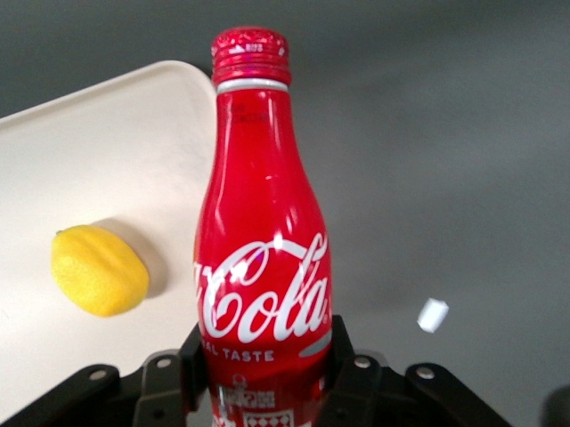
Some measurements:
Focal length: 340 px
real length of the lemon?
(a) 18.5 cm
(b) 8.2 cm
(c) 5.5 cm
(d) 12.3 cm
(b)
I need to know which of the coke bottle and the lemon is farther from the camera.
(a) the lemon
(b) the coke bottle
(a)
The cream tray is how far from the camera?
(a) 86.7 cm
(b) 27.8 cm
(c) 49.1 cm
(b)
